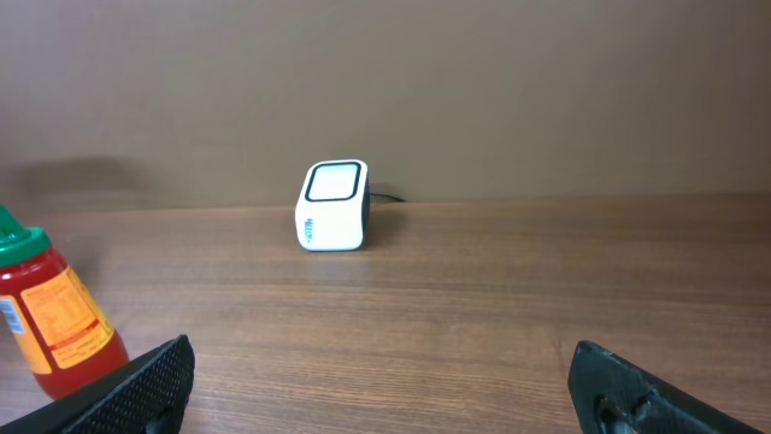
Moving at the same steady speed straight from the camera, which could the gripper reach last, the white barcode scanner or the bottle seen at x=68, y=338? the white barcode scanner
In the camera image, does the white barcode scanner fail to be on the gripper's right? yes
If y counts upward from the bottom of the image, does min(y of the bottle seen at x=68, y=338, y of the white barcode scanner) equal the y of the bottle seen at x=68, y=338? yes
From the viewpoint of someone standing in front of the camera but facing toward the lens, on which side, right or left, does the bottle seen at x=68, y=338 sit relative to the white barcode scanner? right
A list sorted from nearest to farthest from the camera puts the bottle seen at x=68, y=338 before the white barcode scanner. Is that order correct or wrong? correct
